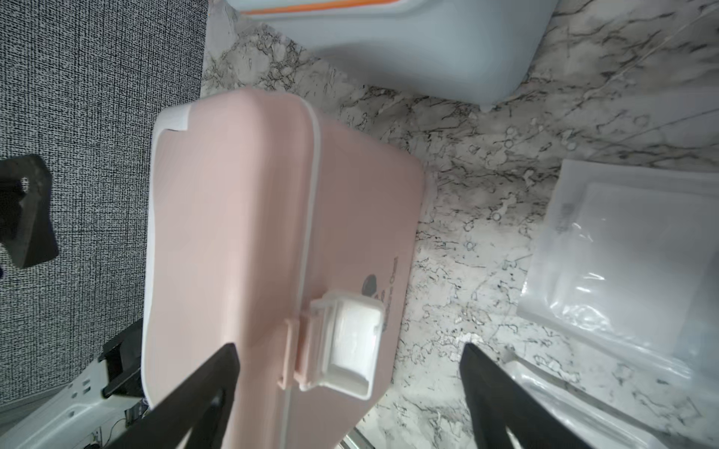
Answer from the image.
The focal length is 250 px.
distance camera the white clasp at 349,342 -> 11.6 cm.
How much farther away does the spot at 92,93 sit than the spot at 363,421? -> 21.6 cm.
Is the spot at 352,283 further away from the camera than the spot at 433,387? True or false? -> False.
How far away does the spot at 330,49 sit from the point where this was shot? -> 17.0 cm.
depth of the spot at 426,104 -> 21.4 cm.
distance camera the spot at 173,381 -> 14.6 cm.
